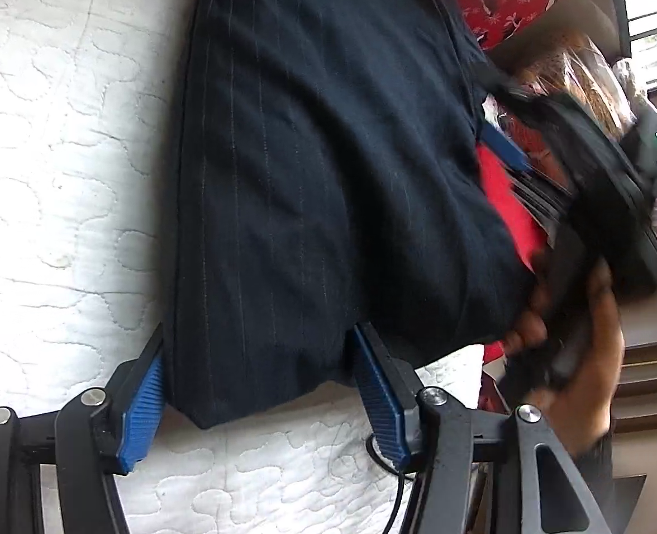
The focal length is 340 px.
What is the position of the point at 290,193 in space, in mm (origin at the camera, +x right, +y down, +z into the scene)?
(-12, -24, 110)

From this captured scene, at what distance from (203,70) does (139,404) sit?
0.372 feet

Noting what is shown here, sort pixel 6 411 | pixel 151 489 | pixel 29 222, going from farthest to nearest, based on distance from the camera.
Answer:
pixel 151 489
pixel 29 222
pixel 6 411

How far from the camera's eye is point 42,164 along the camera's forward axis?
0.090m

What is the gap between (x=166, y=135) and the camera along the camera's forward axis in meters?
0.131

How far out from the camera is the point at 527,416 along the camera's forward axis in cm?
7.4

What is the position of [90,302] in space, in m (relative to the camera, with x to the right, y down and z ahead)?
(-0.086, 0.015, 0.104)

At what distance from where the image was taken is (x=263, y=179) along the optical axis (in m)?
0.106

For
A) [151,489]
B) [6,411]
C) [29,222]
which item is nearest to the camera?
[6,411]

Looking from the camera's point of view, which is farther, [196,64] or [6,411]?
[196,64]

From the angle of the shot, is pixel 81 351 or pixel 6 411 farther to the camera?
pixel 81 351

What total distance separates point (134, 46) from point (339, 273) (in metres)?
0.139

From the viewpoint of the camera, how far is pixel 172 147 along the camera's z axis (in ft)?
0.429

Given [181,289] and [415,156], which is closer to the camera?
[181,289]

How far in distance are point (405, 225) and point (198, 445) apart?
13.0cm

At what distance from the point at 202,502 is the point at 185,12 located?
0.835ft

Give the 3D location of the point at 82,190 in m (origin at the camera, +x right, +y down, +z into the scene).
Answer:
(-0.091, -0.028, 0.103)

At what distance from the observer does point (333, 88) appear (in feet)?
0.393

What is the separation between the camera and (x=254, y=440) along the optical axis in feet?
0.517

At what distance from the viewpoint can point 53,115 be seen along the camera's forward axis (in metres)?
0.092

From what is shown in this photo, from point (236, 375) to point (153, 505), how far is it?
0.286ft

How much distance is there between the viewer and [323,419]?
7.65 inches

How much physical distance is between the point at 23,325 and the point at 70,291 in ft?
0.076
